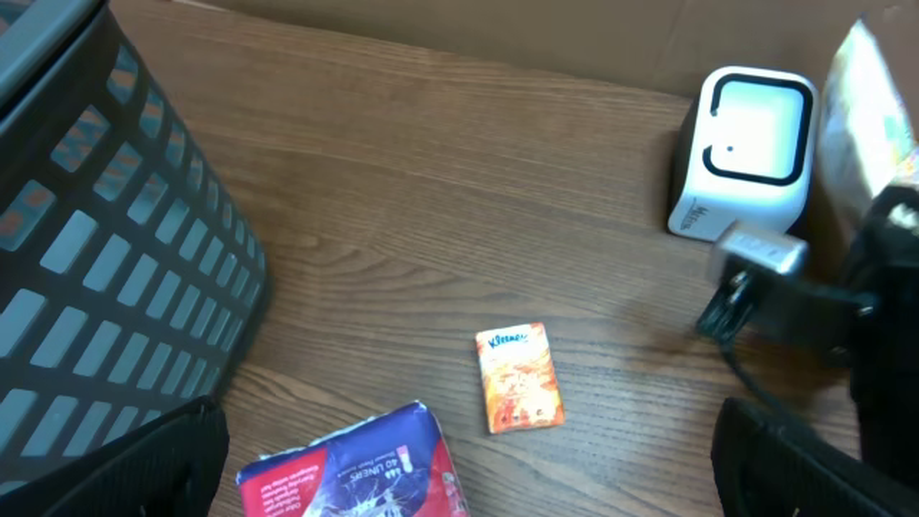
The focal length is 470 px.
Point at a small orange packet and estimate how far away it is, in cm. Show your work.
Pixel: (514, 359)
Endpoints: (512, 327), (527, 427)
Span in pixels = sqrt((527 - 512)^2 + (427 - 327)^2) = 101 px
True span: about 7.1 cm
Distance = focal length * true span / span in pixels = 470 * 7.1 / 101 = 33.0 cm
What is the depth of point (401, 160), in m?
0.461
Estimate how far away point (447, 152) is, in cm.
46.2
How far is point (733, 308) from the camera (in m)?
0.271
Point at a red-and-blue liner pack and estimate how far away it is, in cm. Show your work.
Pixel: (375, 471)
Endpoints: (260, 459), (450, 459)
Span in pixels = 450 - 260 = 190 px
True span: about 12.6 cm
Distance = focal length * true span / span in pixels = 470 * 12.6 / 190 = 31.2 cm
